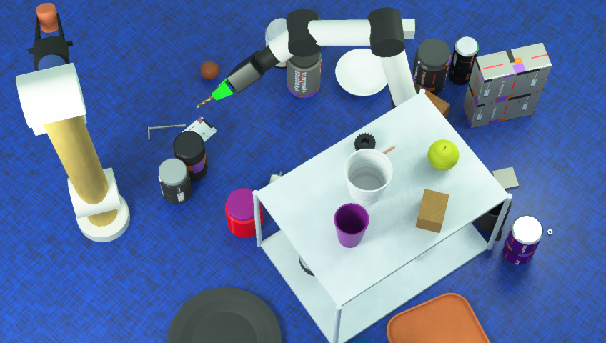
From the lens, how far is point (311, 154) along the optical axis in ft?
8.513

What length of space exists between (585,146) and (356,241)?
717mm

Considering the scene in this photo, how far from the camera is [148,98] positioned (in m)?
2.655

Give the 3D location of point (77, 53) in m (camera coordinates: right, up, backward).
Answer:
(-0.527, 0.277, -2.708)

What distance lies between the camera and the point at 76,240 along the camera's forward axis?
8.206 feet

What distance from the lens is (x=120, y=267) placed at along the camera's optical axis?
2.474m

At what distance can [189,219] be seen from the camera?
2.524 metres

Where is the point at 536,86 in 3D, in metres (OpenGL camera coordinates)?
(0.508, 0.184, -2.519)

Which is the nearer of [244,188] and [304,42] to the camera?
[304,42]

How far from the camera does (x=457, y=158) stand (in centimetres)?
224.9

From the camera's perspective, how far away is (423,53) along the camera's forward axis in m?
2.553

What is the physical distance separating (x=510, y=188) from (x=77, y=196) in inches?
36.99

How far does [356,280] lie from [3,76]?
1.029 m

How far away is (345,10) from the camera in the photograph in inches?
108.81

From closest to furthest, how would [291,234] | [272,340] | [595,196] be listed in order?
1. [291,234]
2. [272,340]
3. [595,196]

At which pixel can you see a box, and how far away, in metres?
[432, 211], 2.193 metres

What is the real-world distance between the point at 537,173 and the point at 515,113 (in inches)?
5.73

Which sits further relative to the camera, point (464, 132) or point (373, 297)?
point (464, 132)
